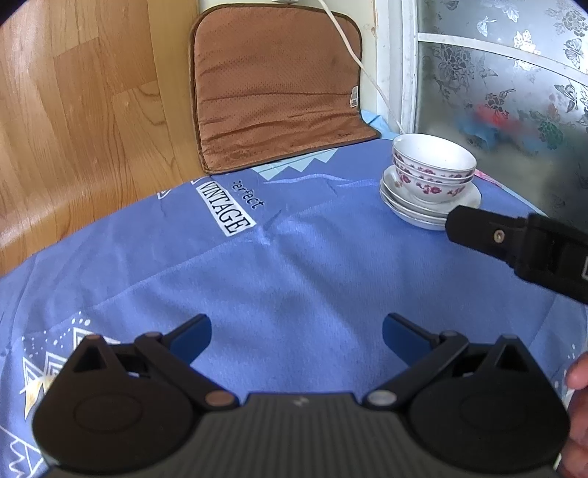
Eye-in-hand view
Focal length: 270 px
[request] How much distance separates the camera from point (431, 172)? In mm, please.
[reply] 221 mm
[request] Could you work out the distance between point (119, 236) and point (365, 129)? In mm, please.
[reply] 515 mm
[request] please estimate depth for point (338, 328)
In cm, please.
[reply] 18.5 cm
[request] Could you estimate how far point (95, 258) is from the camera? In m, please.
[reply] 0.274 m
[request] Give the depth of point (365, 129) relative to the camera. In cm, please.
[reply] 54.5 cm
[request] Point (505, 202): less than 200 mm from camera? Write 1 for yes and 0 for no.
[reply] 0
